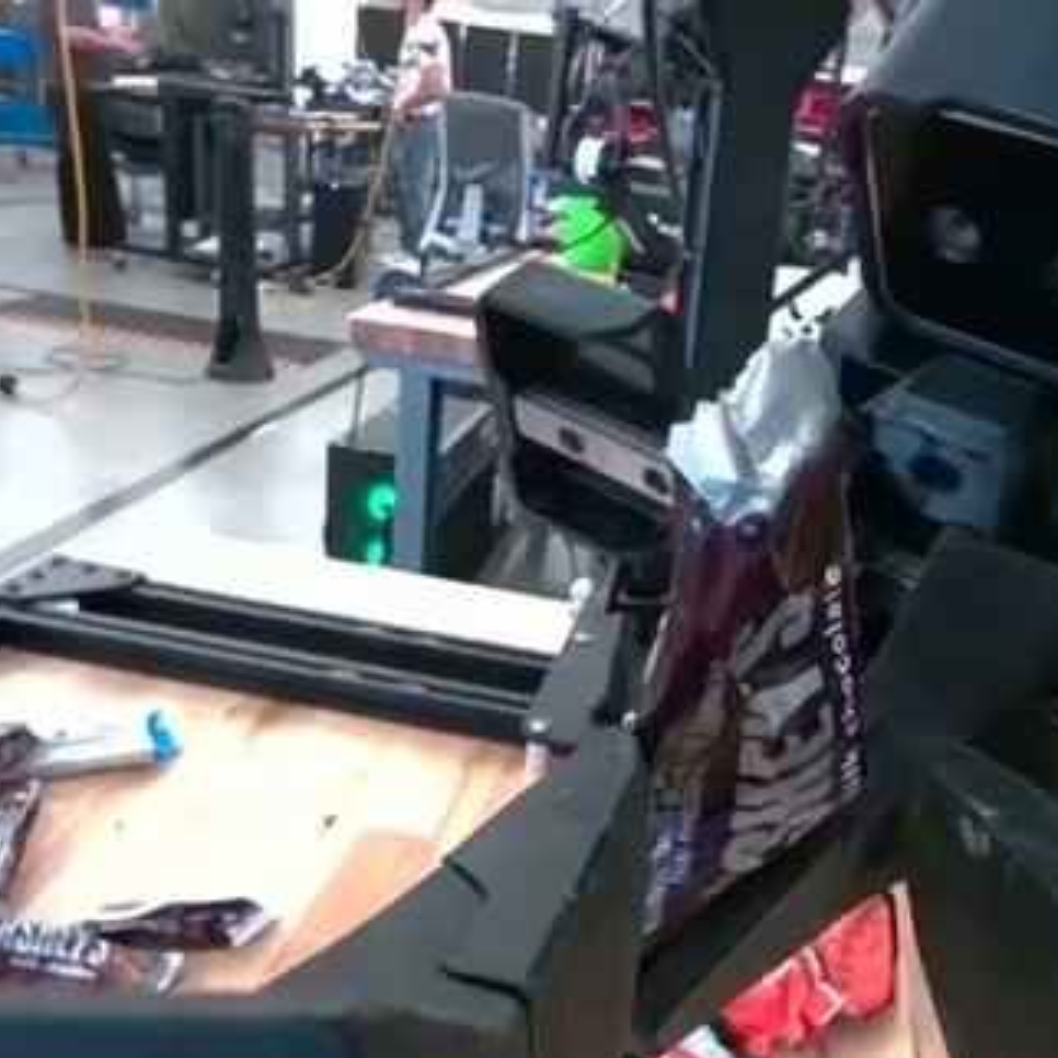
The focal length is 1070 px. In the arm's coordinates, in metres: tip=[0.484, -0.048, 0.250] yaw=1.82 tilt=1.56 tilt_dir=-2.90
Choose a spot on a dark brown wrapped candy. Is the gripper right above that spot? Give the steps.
Dark brown wrapped candy: pixel (750, 711)
Where the gripper would land: below the picture
Gap right in the picture ≈ -0.004 m
Gap up in the picture ≈ 0.007 m
Picture right, in the arm's axes = (cos(yaw), sin(yaw)) = (cos(1.82), sin(1.82)) = (-0.247, 0.969)
Picture up, in the arm's axes = (-sin(yaw), cos(yaw)) = (-0.969, -0.247)
Move = gap right · picture right + gap up · picture up = -0.004 · (-0.247, 0.969) + 0.007 · (-0.969, -0.247) = (-0.006, -0.006) m
Goal = tip + move = (0.484, -0.048) + (-0.006, -0.006) = (0.478, -0.054) m
Length of the move = √((-0.006)² + (-0.006)²) = 0.008 m
Lined up (within 0.02 m)? 0.008 < 0.02, so yes
